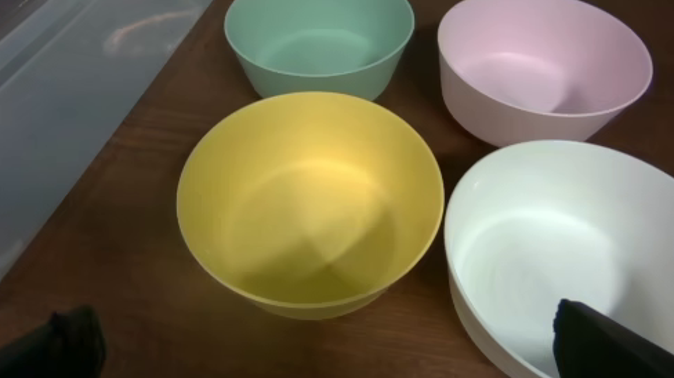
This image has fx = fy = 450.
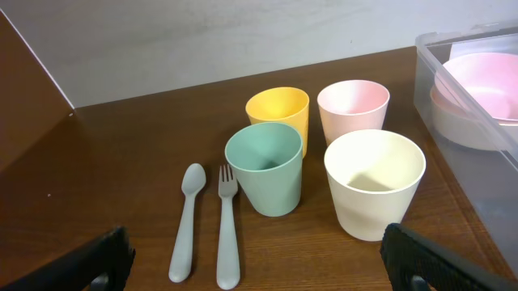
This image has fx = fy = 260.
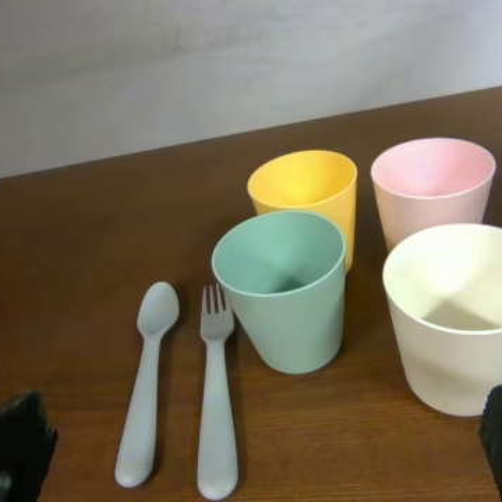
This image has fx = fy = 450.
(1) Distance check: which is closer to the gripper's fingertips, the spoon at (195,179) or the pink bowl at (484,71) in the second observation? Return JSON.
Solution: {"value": "spoon"}
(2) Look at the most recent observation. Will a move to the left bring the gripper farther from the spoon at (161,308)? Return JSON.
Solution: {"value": false}
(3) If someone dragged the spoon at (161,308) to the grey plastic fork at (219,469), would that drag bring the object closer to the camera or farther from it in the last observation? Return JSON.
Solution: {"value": "closer"}
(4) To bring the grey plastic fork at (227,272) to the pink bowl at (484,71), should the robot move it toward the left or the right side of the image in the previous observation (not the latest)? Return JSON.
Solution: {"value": "right"}
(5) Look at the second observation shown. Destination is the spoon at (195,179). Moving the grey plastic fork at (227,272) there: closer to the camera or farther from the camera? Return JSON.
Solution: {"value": "farther"}
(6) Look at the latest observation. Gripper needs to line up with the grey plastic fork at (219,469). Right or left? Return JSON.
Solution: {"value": "left"}
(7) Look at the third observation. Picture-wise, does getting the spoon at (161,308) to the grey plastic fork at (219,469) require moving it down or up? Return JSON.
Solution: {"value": "down"}
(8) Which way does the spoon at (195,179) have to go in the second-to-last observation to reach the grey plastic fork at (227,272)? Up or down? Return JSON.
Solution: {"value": "down"}
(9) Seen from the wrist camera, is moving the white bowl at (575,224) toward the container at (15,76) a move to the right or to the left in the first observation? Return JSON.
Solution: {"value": "left"}
